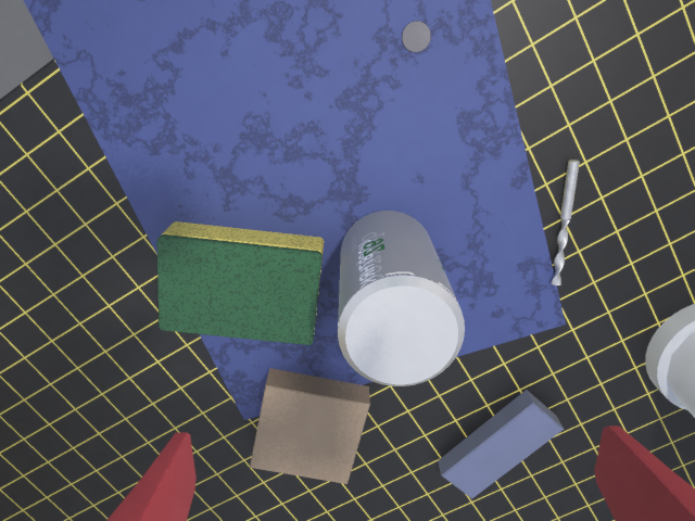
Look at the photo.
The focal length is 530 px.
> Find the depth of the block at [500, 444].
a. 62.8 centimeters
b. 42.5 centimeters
b.
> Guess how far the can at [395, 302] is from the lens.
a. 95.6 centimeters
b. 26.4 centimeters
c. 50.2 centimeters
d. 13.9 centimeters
b.
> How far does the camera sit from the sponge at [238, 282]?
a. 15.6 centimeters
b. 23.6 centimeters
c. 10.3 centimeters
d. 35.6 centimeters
d.
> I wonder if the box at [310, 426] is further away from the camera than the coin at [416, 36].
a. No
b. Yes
b.
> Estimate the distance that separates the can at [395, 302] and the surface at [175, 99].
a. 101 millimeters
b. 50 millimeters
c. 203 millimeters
c.
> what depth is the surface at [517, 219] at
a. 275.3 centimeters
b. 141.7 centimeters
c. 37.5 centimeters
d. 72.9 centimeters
c.
